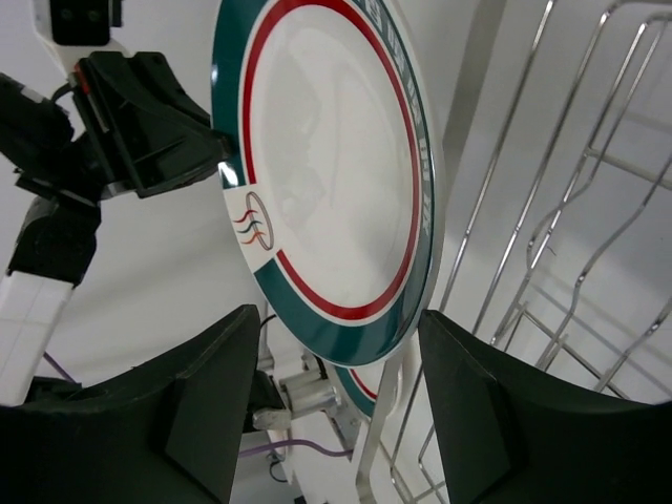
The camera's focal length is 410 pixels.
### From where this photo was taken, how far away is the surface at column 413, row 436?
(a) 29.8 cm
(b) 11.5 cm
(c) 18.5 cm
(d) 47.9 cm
d

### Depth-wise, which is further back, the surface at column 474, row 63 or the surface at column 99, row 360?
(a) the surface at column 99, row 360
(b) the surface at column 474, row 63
a

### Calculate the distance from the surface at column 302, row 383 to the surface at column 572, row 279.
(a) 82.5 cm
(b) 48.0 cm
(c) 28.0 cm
b

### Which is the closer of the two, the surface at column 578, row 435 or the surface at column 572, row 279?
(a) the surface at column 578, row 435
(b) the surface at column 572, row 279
a

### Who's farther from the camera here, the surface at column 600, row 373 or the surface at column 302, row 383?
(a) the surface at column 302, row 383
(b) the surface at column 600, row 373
a

